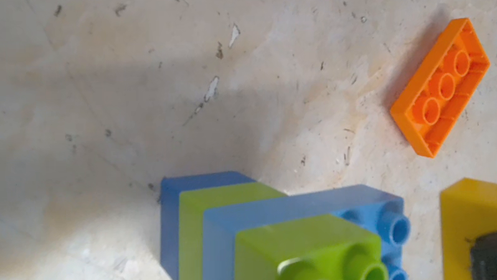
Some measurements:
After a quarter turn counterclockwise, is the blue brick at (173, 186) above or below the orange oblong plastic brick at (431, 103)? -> below
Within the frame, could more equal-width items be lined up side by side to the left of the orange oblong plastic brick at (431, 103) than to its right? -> yes
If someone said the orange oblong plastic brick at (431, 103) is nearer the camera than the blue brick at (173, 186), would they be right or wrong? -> wrong
